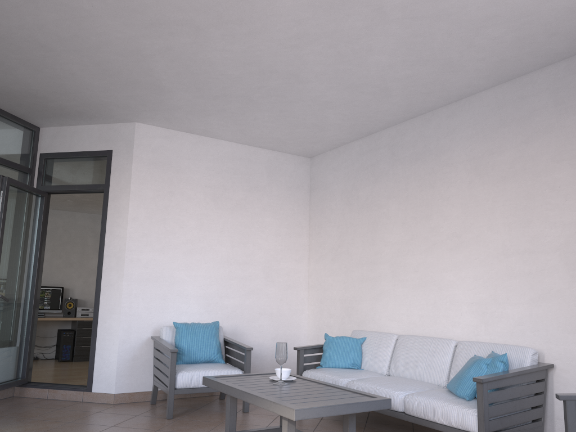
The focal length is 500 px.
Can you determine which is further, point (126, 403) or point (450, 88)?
point (126, 403)

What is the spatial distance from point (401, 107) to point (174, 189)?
2.56 meters

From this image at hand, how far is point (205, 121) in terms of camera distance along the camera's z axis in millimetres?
5305

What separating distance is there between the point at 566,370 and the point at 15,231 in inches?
196

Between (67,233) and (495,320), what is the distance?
7905mm

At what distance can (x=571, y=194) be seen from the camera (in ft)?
11.9

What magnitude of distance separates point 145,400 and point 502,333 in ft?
11.4

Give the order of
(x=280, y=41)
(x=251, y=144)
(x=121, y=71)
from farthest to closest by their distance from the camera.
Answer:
1. (x=251, y=144)
2. (x=121, y=71)
3. (x=280, y=41)

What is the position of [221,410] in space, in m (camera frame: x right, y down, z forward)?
(-0.64, 1.85, 4.76)

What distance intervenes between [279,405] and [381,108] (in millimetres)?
3069

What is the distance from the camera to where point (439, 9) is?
125 inches

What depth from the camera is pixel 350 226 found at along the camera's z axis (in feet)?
18.7

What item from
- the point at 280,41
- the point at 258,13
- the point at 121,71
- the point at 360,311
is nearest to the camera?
the point at 258,13

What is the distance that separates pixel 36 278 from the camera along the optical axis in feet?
17.3

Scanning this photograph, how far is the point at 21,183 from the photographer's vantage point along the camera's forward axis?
16.3 feet

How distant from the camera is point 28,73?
4.26m

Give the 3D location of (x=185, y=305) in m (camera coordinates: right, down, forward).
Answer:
(-1.11, 0.97, 5.41)

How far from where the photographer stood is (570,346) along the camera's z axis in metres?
3.51

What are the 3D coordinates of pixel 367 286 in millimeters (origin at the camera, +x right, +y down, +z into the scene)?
(851, 754, 5369)

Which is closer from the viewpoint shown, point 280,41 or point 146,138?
point 280,41

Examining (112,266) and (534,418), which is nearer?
(534,418)

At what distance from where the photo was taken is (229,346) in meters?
5.25

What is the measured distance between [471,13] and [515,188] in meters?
1.48
